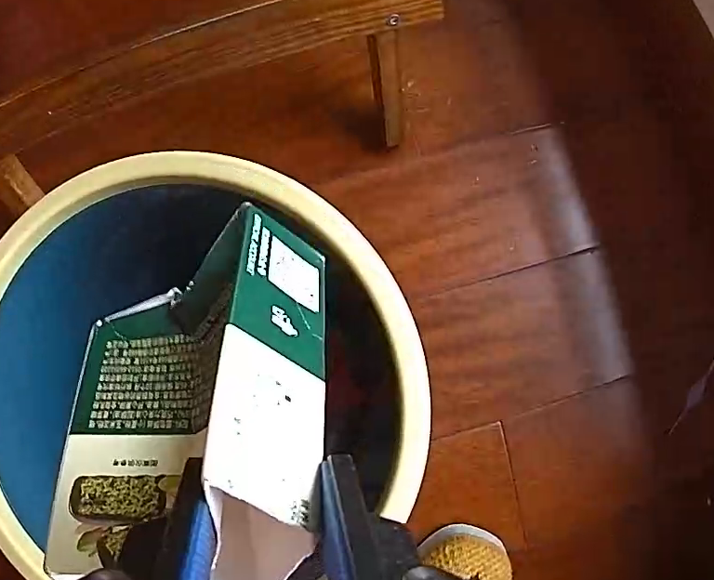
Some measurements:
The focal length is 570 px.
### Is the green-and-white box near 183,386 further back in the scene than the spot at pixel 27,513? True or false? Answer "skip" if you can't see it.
False

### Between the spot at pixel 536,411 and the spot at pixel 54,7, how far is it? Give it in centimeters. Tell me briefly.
The distance is about 67.3 cm.

